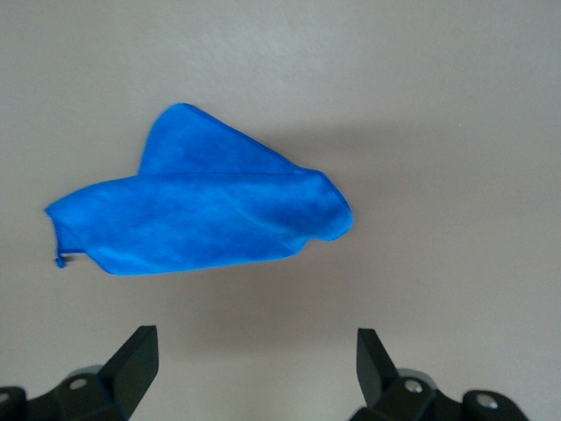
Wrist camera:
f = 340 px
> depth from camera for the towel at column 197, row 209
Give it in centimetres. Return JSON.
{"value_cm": 39.9}
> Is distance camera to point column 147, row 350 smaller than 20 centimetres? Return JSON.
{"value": true}
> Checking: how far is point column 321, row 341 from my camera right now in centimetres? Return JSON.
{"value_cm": 47.9}
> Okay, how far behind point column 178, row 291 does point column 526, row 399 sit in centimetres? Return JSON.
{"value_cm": 7.8}
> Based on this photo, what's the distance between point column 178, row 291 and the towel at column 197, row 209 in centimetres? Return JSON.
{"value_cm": 12.4}
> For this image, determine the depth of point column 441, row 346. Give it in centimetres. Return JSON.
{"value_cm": 48.7}
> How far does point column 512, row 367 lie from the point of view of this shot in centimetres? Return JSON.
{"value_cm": 50.3}
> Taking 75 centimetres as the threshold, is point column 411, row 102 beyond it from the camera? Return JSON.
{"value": false}
